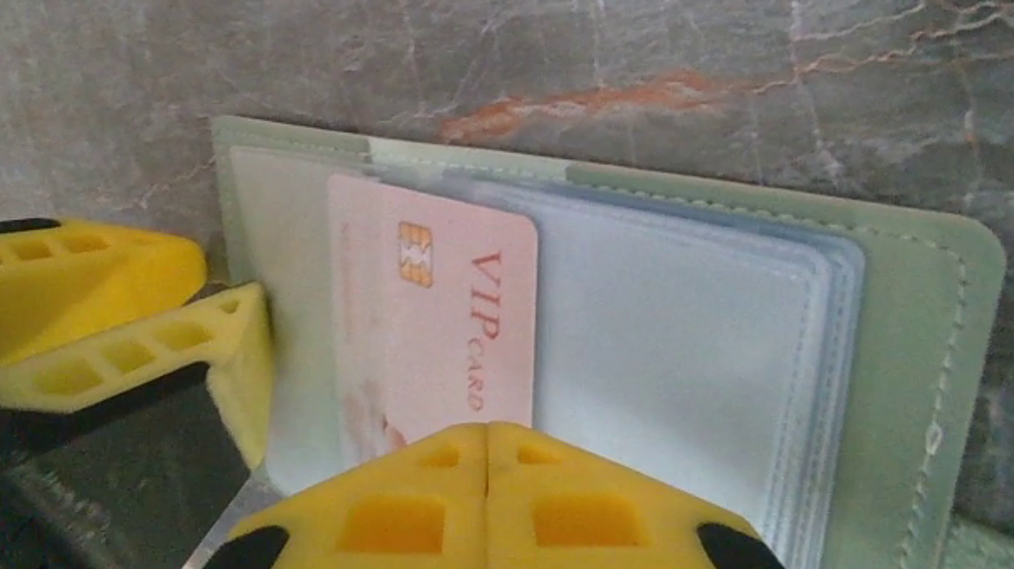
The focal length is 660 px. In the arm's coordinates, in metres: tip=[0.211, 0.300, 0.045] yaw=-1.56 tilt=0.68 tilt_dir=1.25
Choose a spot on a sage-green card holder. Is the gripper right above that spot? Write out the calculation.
Sage-green card holder: at (927, 365)
Where the gripper would land: (578, 385)
Error right in the picture ≈ 0.048 m
Error up in the picture ≈ 0.015 m
Picture right, in the arm's axes = (cos(yaw), sin(yaw)) = (cos(-1.56), sin(-1.56)) = (0.011, -1.000)
Picture up, in the arm's axes = (-sin(yaw), cos(yaw)) = (1.000, 0.011)
Move = error right × picture right + error up × picture up = 0.048 × (0.011, -1.000) + 0.015 × (1.000, 0.011) = (0.016, -0.048) m
Goal = tip + move = (0.211, 0.300) + (0.016, -0.048) = (0.227, 0.252) m
Length of the move = √(0.016² + (-0.048)²) = 0.051 m
Lined up (within 0.02 m)? 0.051 ≥ 0.02, so no
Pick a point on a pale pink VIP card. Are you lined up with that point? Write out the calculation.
Pale pink VIP card: at (435, 306)
Where the gripper would land: (578, 385)
Error right in the picture ≈ -0.031 m
Error up in the picture ≈ 0.007 m
Picture right, in the arm's axes = (cos(yaw), sin(yaw)) = (cos(-1.56), sin(-1.56)) = (0.011, -1.000)
Picture up, in the arm's axes = (-sin(yaw), cos(yaw)) = (1.000, 0.011)
Move = error right × picture right + error up × picture up = -0.031 × (0.011, -1.000) + 0.007 × (1.000, 0.011) = (0.007, 0.031) m
Goal = tip + move = (0.211, 0.300) + (0.007, 0.031) = (0.218, 0.331) m
Length of the move = √(0.007² + 0.031²) = 0.032 m
Lined up (within 0.02 m)? 0.032 ≥ 0.02, so no
